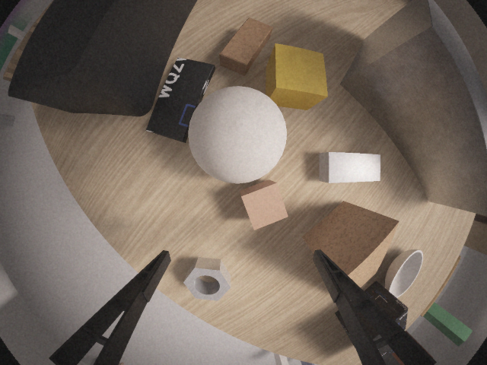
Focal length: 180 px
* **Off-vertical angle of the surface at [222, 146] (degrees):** 67°
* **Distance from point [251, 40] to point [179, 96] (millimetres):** 81 mm
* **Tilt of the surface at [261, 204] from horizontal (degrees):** 0°
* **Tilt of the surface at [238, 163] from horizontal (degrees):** 37°
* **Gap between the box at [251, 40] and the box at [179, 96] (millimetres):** 6 mm
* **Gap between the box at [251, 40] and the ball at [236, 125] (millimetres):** 31 mm
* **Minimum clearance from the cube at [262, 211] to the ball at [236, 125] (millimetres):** 9 mm
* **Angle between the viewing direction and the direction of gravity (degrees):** 7°
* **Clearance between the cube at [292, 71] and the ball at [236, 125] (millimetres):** 10 mm
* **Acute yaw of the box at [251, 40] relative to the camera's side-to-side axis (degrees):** 63°
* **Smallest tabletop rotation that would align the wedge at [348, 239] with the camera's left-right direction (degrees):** 53°
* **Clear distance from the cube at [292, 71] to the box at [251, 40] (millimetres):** 13 mm
